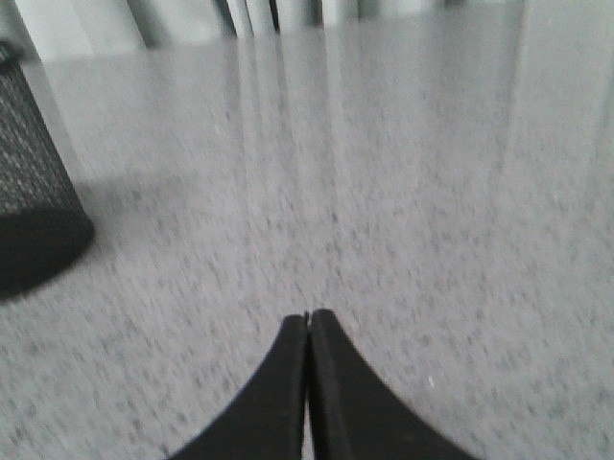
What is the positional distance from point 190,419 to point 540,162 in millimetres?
229

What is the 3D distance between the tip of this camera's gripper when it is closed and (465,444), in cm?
6.3

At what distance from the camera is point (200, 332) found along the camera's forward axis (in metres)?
0.188

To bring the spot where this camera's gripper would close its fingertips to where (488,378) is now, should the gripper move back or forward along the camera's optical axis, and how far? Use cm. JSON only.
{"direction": "forward", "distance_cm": 4.1}

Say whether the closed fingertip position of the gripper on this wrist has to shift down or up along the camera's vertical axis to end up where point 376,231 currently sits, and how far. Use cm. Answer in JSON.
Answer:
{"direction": "up", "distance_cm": 2.6}

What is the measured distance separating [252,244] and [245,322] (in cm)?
5.2

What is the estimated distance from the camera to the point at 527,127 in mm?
312

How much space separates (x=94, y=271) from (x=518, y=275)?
0.193 m

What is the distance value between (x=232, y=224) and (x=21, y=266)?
0.099 m

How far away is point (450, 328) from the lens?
0.177 metres

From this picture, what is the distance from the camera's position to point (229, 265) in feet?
0.726

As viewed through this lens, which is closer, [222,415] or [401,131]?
[222,415]

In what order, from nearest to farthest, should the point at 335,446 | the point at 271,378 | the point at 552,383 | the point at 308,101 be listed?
the point at 335,446 → the point at 271,378 → the point at 552,383 → the point at 308,101

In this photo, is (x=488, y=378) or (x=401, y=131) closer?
(x=488, y=378)

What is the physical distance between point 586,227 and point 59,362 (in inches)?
9.14

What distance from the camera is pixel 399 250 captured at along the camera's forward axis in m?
0.219

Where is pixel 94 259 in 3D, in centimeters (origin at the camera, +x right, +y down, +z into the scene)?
(-10.8, 2.0, 23.6)

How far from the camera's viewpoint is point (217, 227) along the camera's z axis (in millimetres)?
249

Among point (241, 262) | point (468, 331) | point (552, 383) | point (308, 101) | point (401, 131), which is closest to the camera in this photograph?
point (552, 383)

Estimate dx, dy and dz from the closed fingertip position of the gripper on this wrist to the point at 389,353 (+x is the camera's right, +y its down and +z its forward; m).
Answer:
(0.028, 0.016, 0.053)

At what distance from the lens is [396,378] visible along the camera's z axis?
16.1 centimetres

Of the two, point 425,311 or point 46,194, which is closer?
point 425,311

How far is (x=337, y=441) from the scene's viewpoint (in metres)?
0.064

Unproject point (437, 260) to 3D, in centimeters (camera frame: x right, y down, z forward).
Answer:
(5.7, 1.8, 21.0)

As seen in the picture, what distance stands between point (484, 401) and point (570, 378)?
0.030m

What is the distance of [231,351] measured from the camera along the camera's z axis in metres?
0.178

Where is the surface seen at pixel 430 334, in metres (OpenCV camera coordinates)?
(0.044, 0.043, 0.176)
